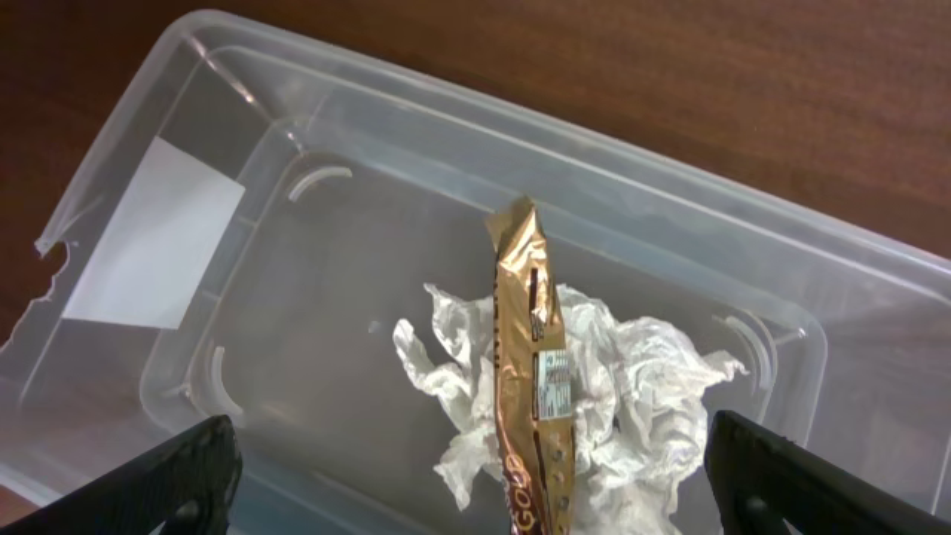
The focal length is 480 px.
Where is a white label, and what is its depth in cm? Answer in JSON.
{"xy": [553, 393], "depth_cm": 21.4}
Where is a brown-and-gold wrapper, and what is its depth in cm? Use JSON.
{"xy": [532, 366], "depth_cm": 21.1}
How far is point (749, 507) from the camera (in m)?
0.083
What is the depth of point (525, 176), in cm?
22.5
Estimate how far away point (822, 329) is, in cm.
23.3
